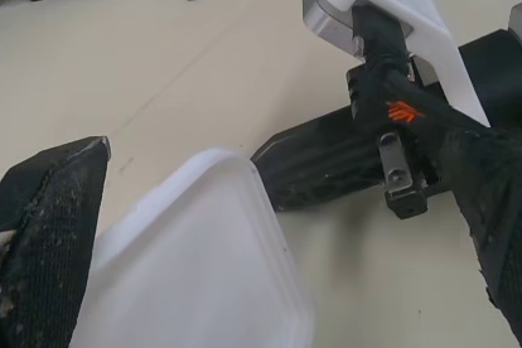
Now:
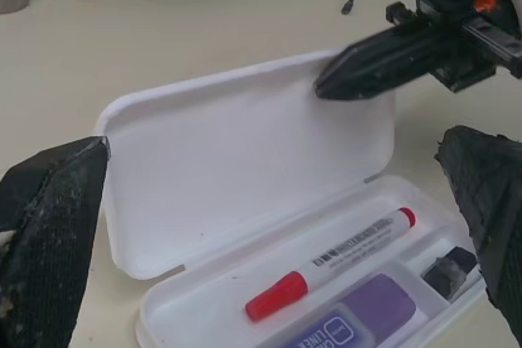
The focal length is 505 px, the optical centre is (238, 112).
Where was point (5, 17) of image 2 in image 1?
out of view
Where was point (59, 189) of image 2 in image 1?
on the gripper
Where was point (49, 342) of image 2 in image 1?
on the gripper
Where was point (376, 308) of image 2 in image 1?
out of view
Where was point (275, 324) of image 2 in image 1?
out of view
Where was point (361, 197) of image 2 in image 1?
out of view
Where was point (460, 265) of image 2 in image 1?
out of view
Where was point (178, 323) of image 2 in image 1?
out of view
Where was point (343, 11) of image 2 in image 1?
out of view
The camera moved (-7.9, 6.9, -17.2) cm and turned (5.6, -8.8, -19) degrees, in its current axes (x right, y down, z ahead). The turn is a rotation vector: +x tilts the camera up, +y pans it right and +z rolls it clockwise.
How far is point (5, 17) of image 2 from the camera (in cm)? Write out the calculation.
Match in image 1: out of view, so can't triangulate
Estimated depth ~ 47.4 cm
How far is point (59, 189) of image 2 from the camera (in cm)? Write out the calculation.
Match in image 1: it moves with the camera, so can't triangulate
Estimated depth ~ 7.6 cm
